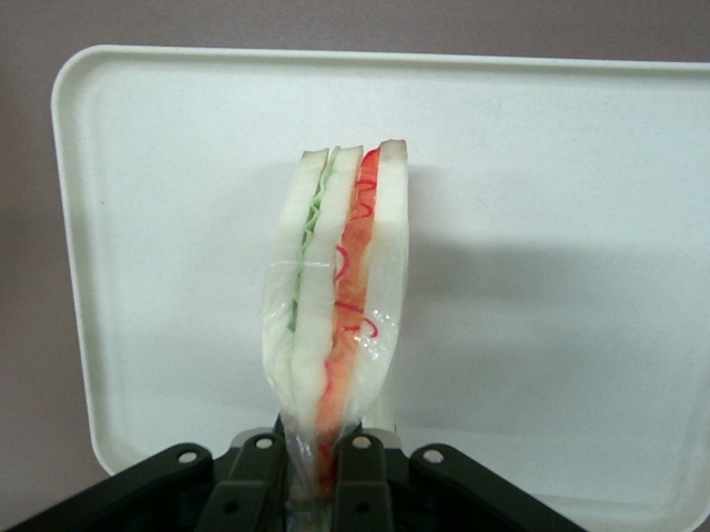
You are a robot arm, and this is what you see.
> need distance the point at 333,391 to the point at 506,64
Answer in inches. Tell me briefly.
Around 7.1 inches.
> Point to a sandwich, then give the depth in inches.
338,300, 5.3 inches
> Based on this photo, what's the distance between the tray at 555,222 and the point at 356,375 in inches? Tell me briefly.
About 6.1 inches.
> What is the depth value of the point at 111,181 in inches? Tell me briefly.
Its depth is about 9.6 inches.
